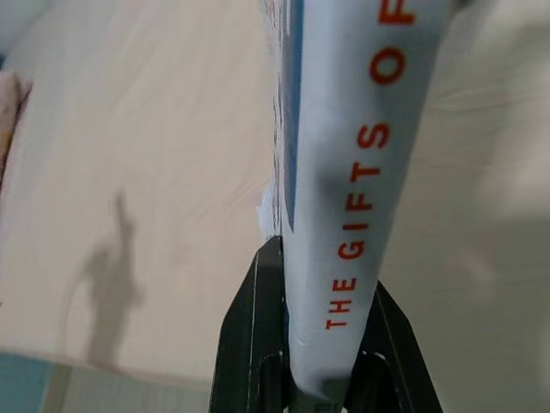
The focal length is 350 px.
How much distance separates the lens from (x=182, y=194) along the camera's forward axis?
0.384 m

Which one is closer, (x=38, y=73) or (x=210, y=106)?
(x=210, y=106)

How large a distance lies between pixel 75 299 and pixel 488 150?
1.588ft

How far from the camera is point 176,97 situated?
1.490ft

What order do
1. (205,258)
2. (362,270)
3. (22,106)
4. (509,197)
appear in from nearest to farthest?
(362,270), (509,197), (205,258), (22,106)

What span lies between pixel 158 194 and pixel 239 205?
13.1cm

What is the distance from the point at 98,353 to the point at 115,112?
0.350 meters

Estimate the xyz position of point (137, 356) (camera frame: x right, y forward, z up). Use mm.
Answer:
(-143, 359, -160)

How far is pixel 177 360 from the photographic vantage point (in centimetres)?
32.5

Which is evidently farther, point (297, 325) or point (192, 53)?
point (192, 53)

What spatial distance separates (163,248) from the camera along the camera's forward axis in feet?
1.231

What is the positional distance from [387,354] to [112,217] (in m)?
0.451

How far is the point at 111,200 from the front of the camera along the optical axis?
0.466m

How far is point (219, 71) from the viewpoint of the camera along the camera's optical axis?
41.7 cm

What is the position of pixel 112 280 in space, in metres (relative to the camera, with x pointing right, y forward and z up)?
(-0.195, 0.414, -0.094)

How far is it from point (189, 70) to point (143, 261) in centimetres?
25.2

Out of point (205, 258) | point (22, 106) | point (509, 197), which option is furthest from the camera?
point (22, 106)

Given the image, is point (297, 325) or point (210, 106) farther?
point (210, 106)

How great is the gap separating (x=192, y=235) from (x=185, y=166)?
8.7 centimetres

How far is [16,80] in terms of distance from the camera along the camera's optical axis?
0.887 metres

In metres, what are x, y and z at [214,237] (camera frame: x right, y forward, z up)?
(-0.059, 0.336, -0.034)

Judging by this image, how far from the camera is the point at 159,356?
34.0 cm

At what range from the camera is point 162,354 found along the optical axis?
337 millimetres
